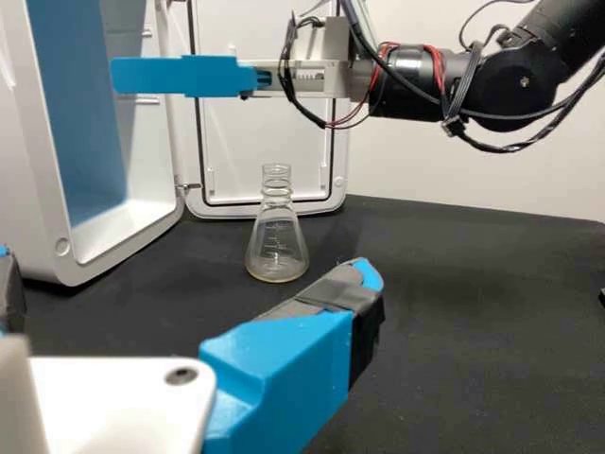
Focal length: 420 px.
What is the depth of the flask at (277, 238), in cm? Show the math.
True span: about 14.0 cm
Edges: (277, 164), (277, 282)
Span in the image = 282 - 164 = 118 px
Depth = focal length * true span / span in the image = 420 * 14.0 / 118 = 49.8 cm
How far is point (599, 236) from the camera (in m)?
0.676
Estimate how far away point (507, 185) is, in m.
0.772
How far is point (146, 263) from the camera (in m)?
0.547
